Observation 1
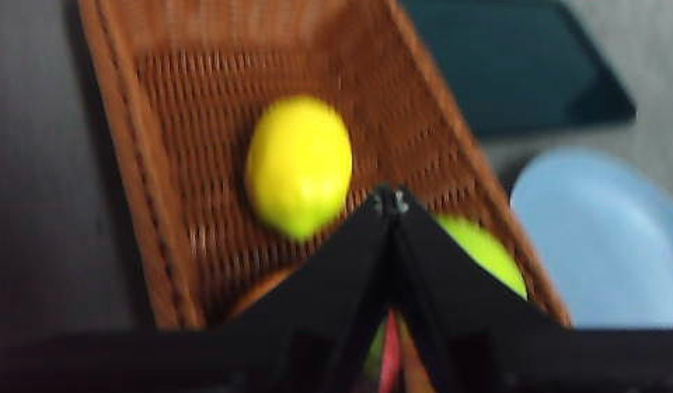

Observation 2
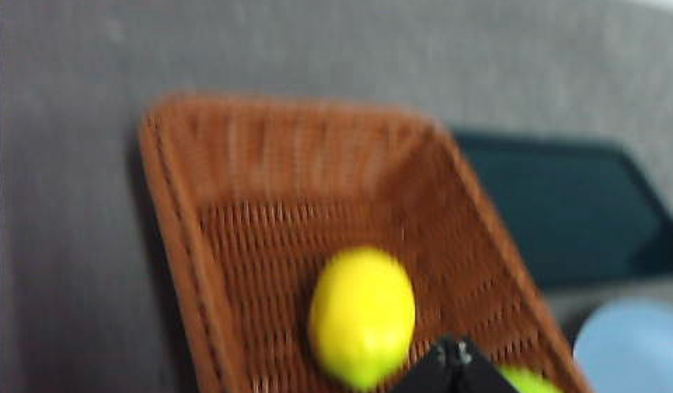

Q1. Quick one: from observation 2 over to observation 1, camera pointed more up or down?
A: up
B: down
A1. B

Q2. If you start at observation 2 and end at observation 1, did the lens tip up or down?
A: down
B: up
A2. A

